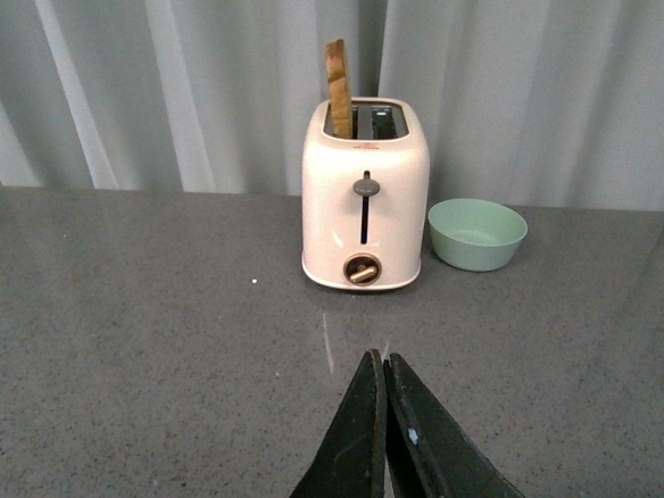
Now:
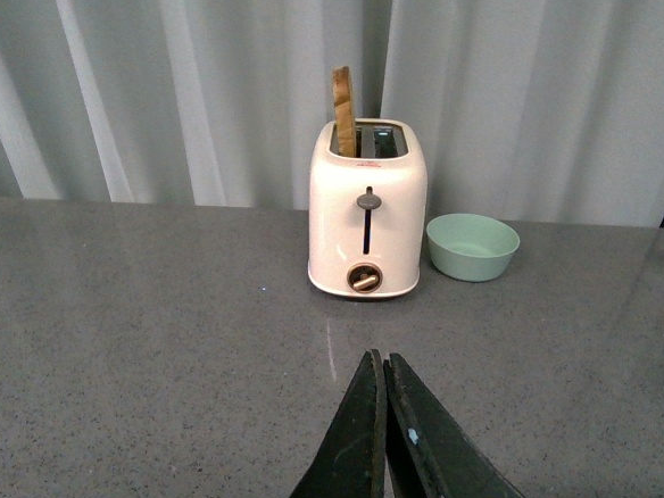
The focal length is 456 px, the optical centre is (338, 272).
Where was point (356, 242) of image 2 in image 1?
[353, 231]
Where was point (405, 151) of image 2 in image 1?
[405, 132]
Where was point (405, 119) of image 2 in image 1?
[404, 98]
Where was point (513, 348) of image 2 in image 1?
[521, 344]
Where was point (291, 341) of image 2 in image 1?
[284, 338]
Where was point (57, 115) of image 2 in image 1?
[33, 96]
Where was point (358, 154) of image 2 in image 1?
[355, 135]
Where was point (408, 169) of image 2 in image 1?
[408, 152]
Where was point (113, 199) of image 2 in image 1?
[96, 185]
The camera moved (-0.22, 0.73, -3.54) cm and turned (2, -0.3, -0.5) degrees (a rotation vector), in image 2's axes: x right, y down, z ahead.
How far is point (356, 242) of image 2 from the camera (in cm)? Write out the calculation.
In image 1: (353, 231)
Lens distortion: small
With the camera's turn undone = (353, 231) rotated by (-2, 0.3, 0.5) degrees = (356, 247)
Disparity in y = 247 - 242 = 5 px, too small to triangulate
Depth ~ 49.3 cm
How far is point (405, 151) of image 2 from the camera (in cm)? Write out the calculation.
In image 1: (405, 132)
Lens distortion: small
With the camera's turn undone = (405, 132) rotated by (-2, 0.3, 0.5) degrees = (408, 150)
Disparity in x = 408 - 405 = 3 px, too small to triangulate
Depth ~ 52.1 cm
